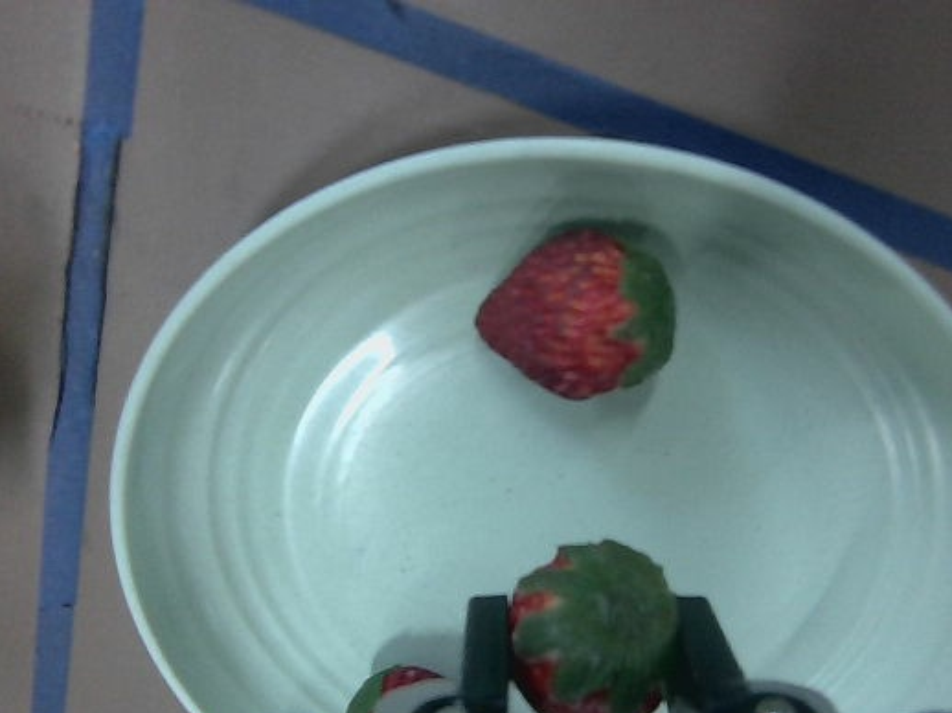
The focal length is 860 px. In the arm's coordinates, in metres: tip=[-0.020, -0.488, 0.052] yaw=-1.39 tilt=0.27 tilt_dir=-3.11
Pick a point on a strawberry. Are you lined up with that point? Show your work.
Strawberry: pixel (594, 640)
Where the gripper would land: (591, 646)
Error right in the image: about 0.000 m
Error up in the image: about 0.020 m
Image right, in the arm's axes = (cos(yaw), sin(yaw)) = (cos(-1.39), sin(-1.39)) = (0.180, -0.984)
Image up, in the arm's axes = (-sin(yaw), cos(yaw)) = (0.984, 0.180)
Move = error right * image right + error up * image up = 0.000 * (0.180, -0.984) + 0.020 * (0.984, 0.180) = (0.020, 0.004) m
Target = tip + move = (-0.020, -0.488) + (0.020, 0.004) = (0.000, -0.484) m
Length of the move = sqrt(0.020^2 + 0.004^2) = 0.02040 m
Lined up (within 0.02 m)? 0.02040 >= 0.02, so no
